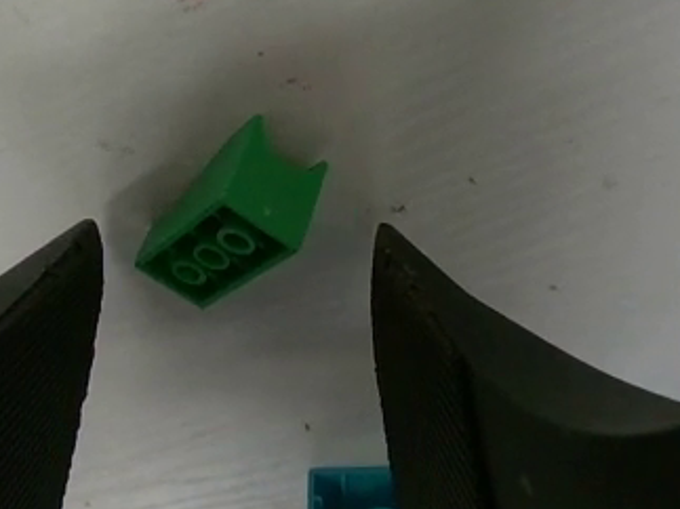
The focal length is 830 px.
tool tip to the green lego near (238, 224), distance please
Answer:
1.7 centimeters
